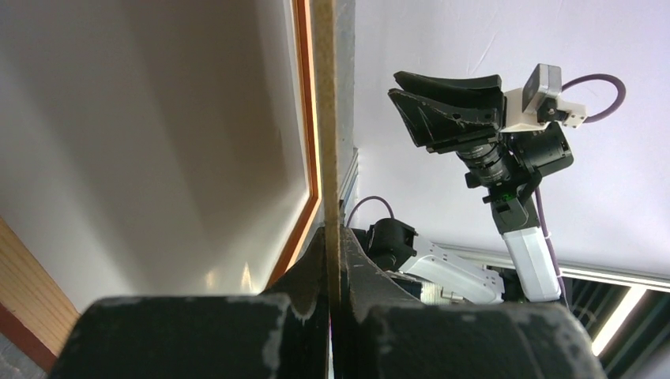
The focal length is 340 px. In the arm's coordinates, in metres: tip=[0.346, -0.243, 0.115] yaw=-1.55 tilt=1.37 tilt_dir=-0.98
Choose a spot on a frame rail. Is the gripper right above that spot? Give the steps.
Frame rail: at (302, 118)
Going straight down, the gripper lands at: (129, 210)
Error right in the picture ≈ 0.274 m
Error up in the picture ≈ 0.017 m
Picture right, in the arm's axes = (cos(yaw), sin(yaw)) = (cos(-1.55), sin(-1.55)) = (0.021, -1.000)
Picture up, in the arm's axes = (-sin(yaw), cos(yaw)) = (1.000, 0.021)
Move = error right * picture right + error up * picture up = 0.274 * (0.021, -1.000) + 0.017 * (1.000, 0.021) = (0.023, -0.274) m
Target = tip + move = (0.346, -0.243) + (0.023, -0.274) = (0.369, -0.517) m
Distance to move = sqrt(0.023^2 + (-0.274)^2) = 0.275 m
Lined up (within 0.02 m)? 0.275 >= 0.02, so no
